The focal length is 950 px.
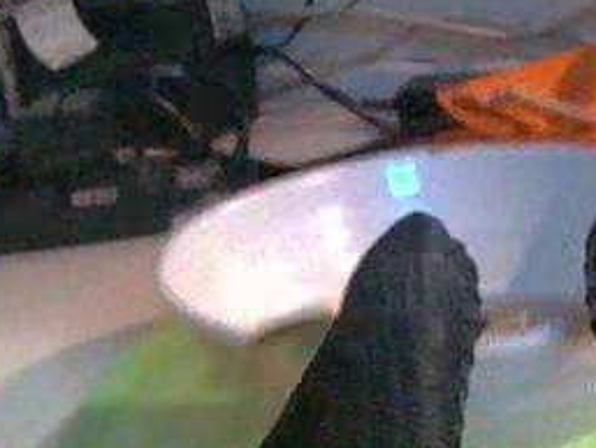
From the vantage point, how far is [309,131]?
2.263 feet

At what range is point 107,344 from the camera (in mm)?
399

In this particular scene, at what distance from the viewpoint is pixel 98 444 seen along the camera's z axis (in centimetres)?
29.8

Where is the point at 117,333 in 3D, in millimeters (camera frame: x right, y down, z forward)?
(-74, 46, 412)

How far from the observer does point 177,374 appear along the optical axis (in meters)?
0.328

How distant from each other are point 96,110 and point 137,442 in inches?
10.72

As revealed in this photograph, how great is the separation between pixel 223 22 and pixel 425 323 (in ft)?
2.157

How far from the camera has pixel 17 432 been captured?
0.342m

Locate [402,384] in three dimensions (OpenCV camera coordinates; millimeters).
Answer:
(8, 13, 73)

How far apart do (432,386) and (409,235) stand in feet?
0.084

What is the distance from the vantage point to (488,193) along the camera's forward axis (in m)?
0.324

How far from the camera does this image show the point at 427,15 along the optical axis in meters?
0.688

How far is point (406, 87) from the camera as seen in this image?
26.34 inches

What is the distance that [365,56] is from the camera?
0.729 m

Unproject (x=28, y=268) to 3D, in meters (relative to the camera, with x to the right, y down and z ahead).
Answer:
(-0.139, 0.023, 0.521)
